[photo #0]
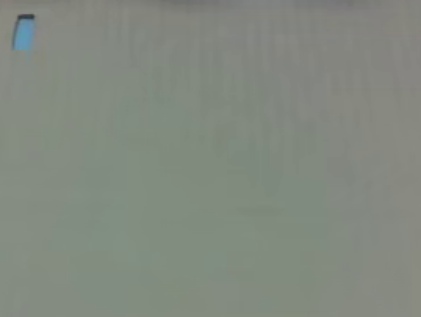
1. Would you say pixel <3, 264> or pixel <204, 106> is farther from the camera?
Pixel <204, 106>.
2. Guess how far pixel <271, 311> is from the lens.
33.4 cm.
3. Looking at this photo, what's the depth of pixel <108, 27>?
44.9 cm.
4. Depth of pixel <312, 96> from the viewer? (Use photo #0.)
41.9 cm.
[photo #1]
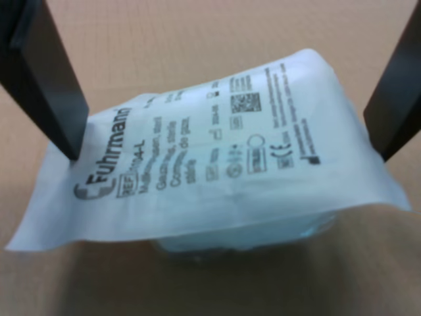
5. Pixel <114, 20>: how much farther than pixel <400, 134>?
14.7 cm.
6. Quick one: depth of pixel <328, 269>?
11.6 cm.
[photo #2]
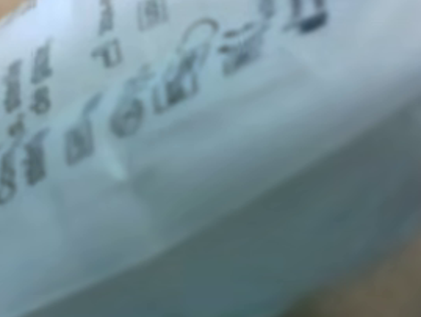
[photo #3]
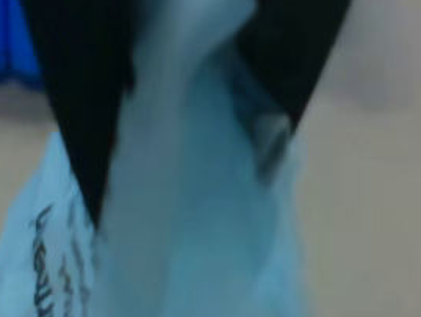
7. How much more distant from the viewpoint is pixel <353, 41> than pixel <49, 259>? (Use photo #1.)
11.6 cm.
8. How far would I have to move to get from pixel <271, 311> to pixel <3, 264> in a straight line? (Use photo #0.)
9.7 cm.
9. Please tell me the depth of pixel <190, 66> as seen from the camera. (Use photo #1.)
20.6 cm.
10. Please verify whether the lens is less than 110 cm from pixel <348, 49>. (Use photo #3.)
Yep.
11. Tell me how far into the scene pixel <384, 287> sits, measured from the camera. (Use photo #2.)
12.7 cm.
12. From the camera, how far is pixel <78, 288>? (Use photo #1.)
11.0 cm.
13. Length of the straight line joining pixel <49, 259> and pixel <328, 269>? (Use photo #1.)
7.9 cm.
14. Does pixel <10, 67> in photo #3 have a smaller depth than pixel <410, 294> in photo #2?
Nope.
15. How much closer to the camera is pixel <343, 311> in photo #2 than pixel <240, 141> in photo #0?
27.4 cm.
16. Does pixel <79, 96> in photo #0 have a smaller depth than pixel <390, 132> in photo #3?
Yep.
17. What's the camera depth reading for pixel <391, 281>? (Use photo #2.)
12.8 cm.
